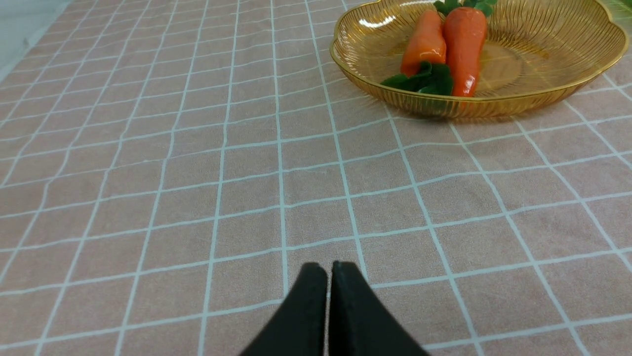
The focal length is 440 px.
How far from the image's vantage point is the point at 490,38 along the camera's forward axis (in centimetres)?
46.9

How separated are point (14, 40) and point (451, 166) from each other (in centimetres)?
65.2

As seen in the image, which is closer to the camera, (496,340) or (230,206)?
(496,340)

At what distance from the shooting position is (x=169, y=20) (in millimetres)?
628

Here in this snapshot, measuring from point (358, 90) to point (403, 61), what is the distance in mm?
49

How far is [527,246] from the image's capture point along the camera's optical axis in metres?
0.27

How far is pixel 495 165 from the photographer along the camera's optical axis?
0.32 metres

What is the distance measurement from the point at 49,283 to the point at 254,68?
0.29m

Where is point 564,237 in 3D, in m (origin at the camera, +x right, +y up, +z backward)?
(0.149, -0.032, -0.270)

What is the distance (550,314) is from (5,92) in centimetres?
59.2

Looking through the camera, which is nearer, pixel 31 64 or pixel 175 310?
pixel 175 310

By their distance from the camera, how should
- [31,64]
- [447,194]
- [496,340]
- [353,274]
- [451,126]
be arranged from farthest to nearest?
[31,64] > [451,126] > [447,194] > [496,340] > [353,274]

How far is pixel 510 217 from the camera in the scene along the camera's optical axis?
0.940 ft

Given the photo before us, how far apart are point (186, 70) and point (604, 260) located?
434 mm

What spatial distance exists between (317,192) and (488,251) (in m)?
0.12

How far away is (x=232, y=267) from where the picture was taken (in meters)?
0.28

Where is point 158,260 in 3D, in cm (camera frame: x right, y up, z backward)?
(-10.6, -5.1, -29.7)

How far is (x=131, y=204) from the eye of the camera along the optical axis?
1.125 ft

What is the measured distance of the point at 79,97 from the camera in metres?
0.49

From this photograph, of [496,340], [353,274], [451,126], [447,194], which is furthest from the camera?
[451,126]

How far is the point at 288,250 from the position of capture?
0.29 meters

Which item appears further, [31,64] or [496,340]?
[31,64]

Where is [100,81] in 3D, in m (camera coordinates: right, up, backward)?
(-0.247, 0.116, -0.511)
